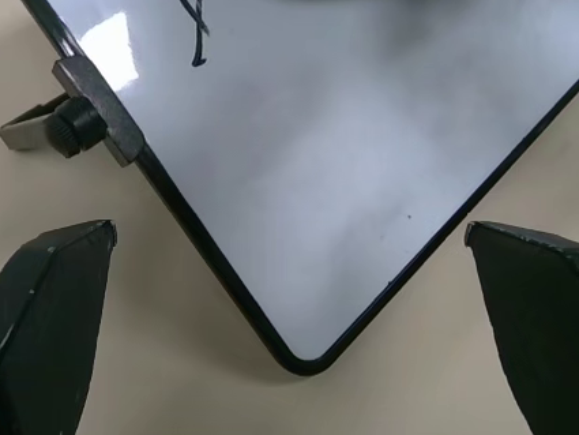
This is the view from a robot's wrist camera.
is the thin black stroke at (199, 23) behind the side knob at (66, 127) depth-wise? Yes
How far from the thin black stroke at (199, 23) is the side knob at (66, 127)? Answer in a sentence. As the crow flies, the side knob at (66, 127) to the thin black stroke at (199, 23) is 53 mm.
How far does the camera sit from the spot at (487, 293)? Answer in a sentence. The spot at (487, 293) appears at a camera distance of 103 mm.
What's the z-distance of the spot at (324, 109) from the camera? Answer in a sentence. The image puts the spot at (324, 109) at a depth of 165 mm.
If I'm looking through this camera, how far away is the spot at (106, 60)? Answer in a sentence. By my estimate, the spot at (106, 60) is 136 mm from the camera.
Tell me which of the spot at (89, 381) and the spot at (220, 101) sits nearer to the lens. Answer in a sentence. When the spot at (89, 381) and the spot at (220, 101) are compared by distance to the camera, the closer is the spot at (89, 381).
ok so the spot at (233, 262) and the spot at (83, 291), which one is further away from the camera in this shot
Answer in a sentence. Measured from the camera, the farther of the spot at (233, 262) and the spot at (83, 291) is the spot at (233, 262).
